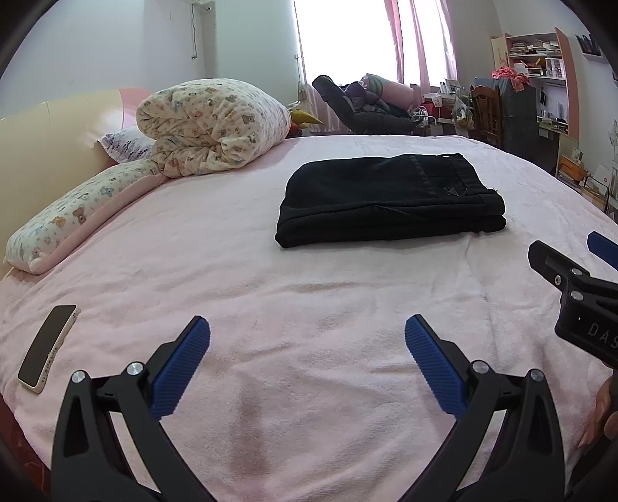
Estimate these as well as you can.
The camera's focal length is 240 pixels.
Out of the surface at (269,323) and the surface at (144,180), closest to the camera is the surface at (269,323).
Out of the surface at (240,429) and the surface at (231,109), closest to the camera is the surface at (240,429).
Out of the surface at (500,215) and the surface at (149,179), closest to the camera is the surface at (500,215).
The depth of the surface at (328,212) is 27 cm.
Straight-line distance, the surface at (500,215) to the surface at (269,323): 33 cm.
